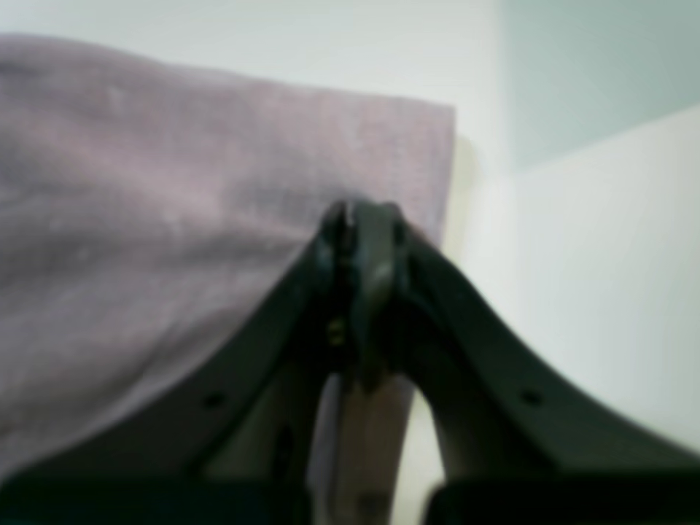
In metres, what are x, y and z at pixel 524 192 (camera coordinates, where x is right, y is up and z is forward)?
(0.059, 0.023, 0.130)

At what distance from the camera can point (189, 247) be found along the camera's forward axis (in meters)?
0.11

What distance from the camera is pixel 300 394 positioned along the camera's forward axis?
81 mm

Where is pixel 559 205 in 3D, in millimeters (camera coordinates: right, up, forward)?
(72, 19, 132)

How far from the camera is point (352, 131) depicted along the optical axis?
0.13 metres

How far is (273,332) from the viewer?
0.245 ft

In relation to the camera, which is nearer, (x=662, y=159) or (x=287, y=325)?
(x=287, y=325)

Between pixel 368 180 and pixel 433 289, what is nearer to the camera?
pixel 433 289

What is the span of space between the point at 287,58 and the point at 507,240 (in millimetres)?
90

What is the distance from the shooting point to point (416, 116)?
128mm

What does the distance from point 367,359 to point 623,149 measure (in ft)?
0.41

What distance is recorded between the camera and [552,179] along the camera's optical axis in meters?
0.13

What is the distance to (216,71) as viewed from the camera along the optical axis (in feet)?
0.40

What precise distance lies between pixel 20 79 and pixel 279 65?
71 mm

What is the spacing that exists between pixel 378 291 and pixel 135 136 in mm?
89

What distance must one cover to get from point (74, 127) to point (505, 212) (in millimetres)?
132

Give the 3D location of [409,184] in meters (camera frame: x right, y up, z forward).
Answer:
(0.019, 0.024, 0.124)

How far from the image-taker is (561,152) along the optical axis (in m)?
0.14

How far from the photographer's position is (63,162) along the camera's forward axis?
4.59 inches

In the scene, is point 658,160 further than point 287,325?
Yes

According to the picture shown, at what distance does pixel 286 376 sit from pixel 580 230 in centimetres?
11.2
